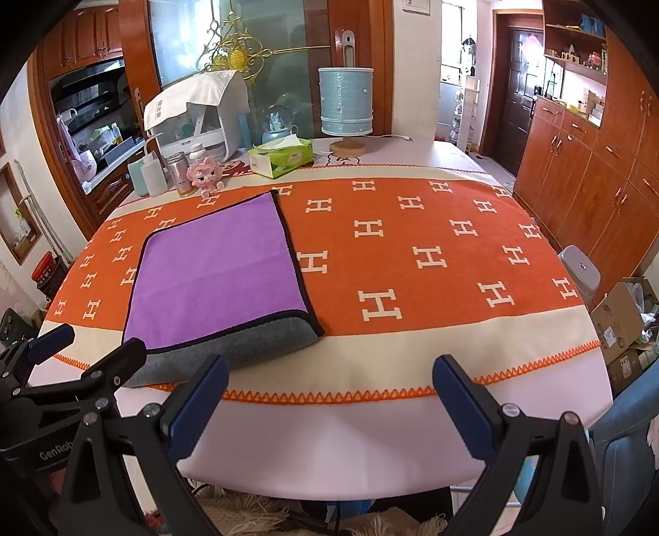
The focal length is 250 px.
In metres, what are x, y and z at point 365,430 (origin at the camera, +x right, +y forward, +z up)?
(0.034, 0.212, -0.141)

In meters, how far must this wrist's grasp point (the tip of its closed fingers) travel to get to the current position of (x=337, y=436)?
0.14

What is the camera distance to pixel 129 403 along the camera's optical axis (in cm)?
22.0

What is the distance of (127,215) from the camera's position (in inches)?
20.93

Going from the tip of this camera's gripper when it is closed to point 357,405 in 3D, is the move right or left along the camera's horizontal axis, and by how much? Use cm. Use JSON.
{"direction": "right", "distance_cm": 2.6}

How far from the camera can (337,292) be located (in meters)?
0.32

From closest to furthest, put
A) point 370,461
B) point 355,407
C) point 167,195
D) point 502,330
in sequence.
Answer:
point 370,461 → point 355,407 → point 502,330 → point 167,195

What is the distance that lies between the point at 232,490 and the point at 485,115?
141.93 inches

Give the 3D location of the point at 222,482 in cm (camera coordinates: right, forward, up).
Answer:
(-10.8, 17.6, -19.8)

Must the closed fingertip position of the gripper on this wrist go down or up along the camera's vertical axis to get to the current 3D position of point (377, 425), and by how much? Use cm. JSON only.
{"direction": "down", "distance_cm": 10.0}

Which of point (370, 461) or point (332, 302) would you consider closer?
point (370, 461)

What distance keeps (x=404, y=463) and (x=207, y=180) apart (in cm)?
62.1

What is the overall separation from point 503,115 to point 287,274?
3.45 m

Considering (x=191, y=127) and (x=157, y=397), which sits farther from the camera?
(x=191, y=127)

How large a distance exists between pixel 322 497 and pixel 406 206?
1.517 ft

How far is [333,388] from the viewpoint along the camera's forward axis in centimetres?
24.2

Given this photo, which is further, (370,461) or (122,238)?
(122,238)

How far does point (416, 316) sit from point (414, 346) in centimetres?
4.0

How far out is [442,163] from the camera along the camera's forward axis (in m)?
0.58

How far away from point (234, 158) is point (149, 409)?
79.1cm

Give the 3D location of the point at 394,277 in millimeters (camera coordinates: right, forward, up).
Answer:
(86, 333, 8)

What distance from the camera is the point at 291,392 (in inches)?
9.50

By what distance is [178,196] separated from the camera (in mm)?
549

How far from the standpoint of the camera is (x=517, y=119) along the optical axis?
1.80 m

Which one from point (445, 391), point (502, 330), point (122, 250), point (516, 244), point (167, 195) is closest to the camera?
point (445, 391)

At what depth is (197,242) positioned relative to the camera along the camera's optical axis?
0.40 meters

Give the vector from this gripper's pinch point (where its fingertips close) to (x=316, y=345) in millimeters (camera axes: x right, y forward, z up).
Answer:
(-17, 147, -32)
